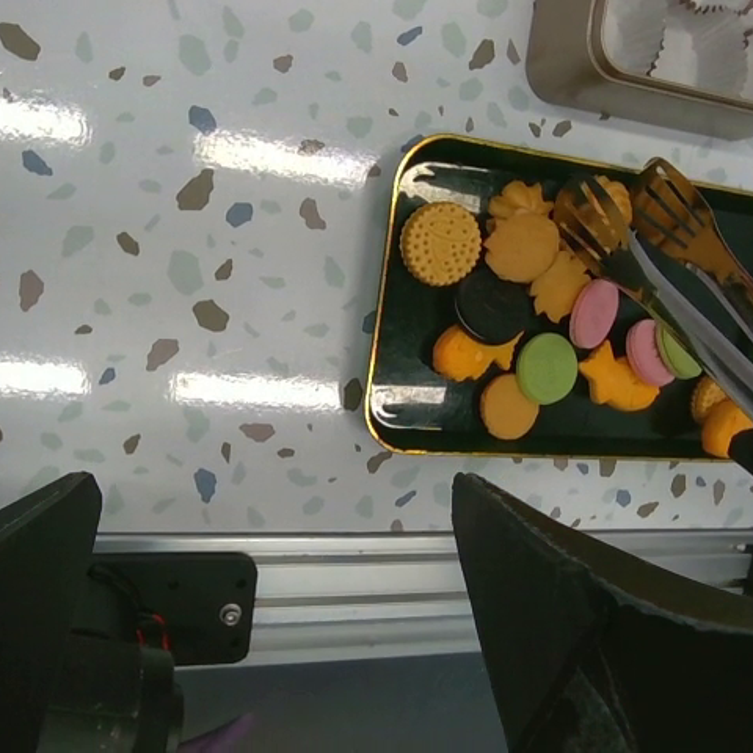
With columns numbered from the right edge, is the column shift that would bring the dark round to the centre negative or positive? positive
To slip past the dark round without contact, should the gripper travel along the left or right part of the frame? left
